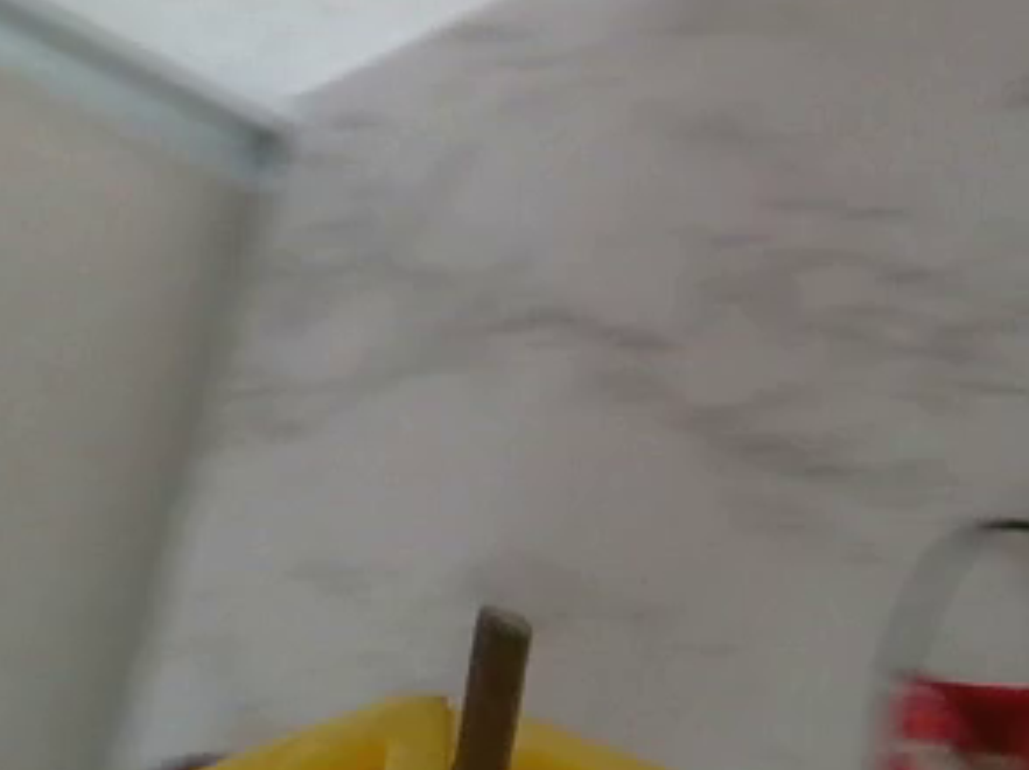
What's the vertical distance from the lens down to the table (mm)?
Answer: around 373 mm
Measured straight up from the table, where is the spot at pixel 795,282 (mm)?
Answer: around 0 mm
